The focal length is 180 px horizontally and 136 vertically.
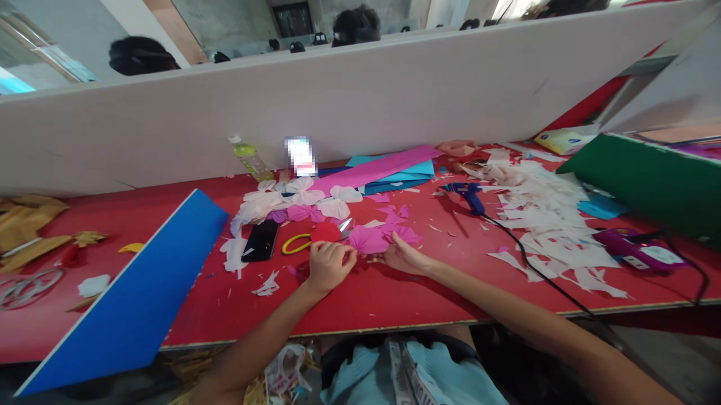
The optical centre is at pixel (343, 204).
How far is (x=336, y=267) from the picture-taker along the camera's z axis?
0.963ft

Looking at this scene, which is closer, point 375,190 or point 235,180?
point 375,190

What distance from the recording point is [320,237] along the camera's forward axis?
1.423ft

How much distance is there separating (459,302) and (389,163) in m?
0.502

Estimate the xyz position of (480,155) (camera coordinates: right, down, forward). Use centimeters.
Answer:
(47.8, -22.8, 61.8)

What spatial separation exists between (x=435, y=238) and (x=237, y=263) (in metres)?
0.472

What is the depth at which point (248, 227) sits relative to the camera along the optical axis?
501 millimetres

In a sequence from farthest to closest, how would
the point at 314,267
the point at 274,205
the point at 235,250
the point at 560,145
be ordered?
the point at 560,145 > the point at 274,205 > the point at 235,250 > the point at 314,267

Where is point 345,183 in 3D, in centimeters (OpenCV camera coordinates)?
(0.5, -8.8, 56.6)

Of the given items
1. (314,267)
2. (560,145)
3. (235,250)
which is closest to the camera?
(314,267)

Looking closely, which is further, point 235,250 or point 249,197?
point 249,197

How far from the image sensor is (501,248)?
37.9cm

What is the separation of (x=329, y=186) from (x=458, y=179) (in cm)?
41.3

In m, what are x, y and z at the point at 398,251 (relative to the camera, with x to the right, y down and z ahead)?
(0.102, 0.116, 0.333)

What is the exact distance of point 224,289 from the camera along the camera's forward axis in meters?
0.383

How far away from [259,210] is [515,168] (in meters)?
0.728

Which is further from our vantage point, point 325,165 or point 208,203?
point 325,165

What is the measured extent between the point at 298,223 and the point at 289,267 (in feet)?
0.502

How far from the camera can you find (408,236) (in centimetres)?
41.1

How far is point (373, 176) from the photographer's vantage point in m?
0.571

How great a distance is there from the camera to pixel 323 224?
1.544ft

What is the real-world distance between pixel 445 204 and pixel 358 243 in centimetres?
30.2

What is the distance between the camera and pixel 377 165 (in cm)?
59.5
